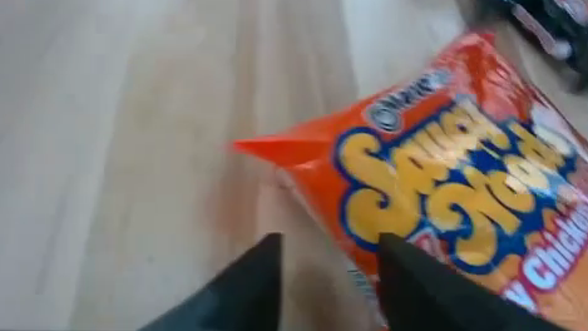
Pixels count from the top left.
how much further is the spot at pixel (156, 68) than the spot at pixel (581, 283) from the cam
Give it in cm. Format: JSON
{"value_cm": 2.7}
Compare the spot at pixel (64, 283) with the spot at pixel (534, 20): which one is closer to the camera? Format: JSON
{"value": "spot at pixel (64, 283)"}
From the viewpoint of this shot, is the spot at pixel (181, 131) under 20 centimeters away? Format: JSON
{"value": true}
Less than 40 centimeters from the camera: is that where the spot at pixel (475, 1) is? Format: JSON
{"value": true}
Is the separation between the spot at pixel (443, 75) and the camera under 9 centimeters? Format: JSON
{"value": false}
